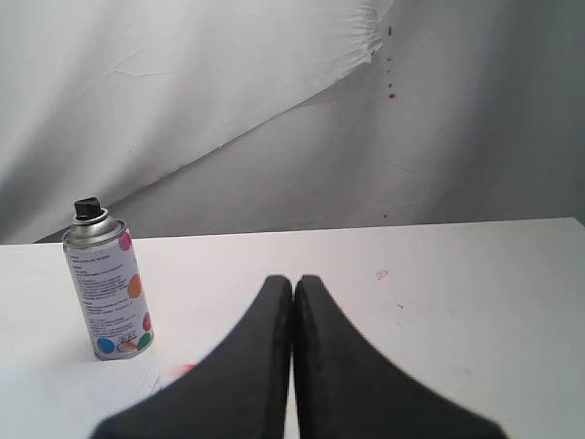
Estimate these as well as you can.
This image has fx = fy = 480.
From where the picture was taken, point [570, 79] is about 89 centimeters away.
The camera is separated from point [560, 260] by 58 centimeters.
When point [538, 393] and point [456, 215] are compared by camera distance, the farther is point [456, 215].
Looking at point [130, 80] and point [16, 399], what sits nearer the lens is point [16, 399].
